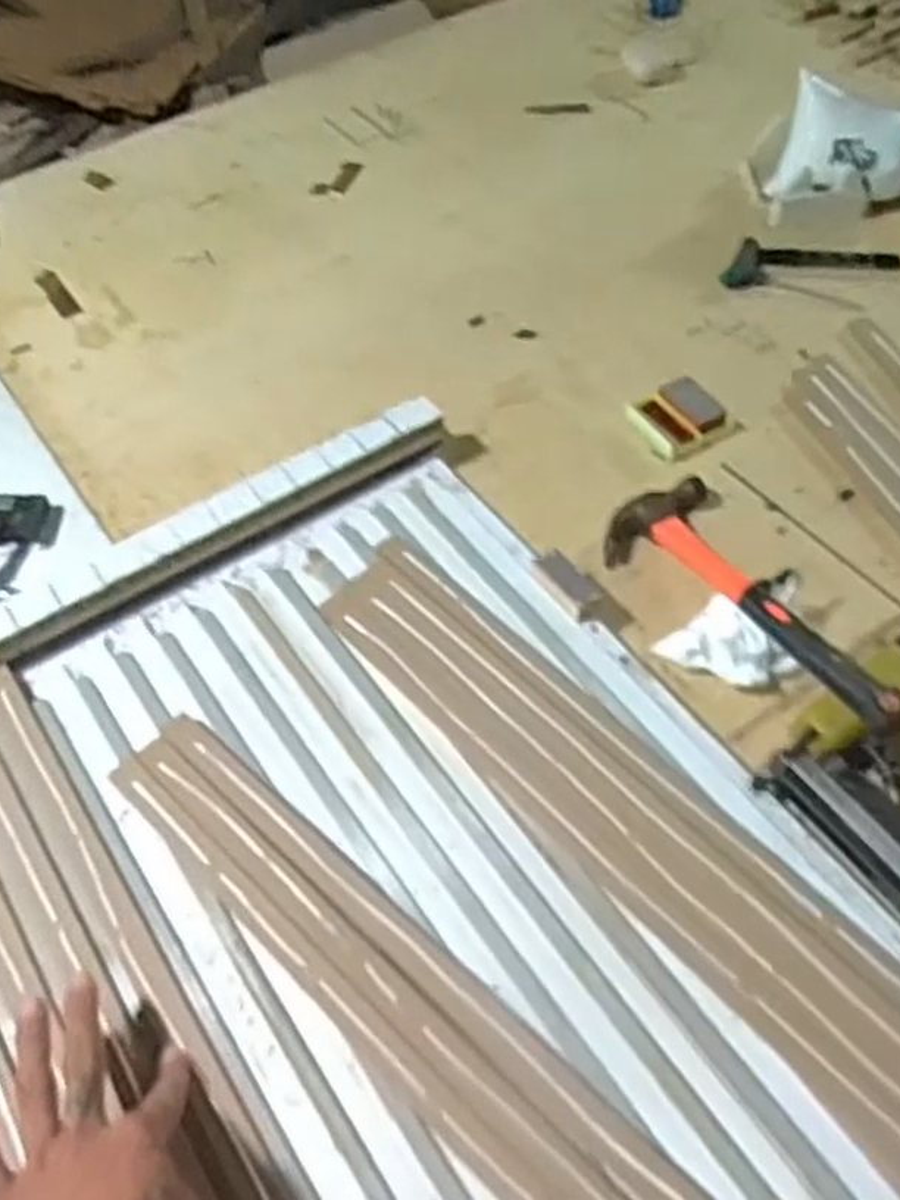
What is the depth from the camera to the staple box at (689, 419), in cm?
86.0
